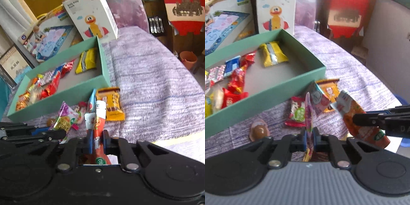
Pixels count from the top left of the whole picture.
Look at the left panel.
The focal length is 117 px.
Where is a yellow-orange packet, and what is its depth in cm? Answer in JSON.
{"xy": [111, 104], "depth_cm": 22.1}
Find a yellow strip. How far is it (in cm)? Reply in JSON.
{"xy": [188, 139], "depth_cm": 15.1}
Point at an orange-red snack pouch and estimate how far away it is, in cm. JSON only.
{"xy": [98, 122], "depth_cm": 14.1}
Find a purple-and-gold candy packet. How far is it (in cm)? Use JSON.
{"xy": [65, 121], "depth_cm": 21.3}
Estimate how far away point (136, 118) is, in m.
0.209
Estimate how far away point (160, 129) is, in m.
0.180
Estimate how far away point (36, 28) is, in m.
0.422
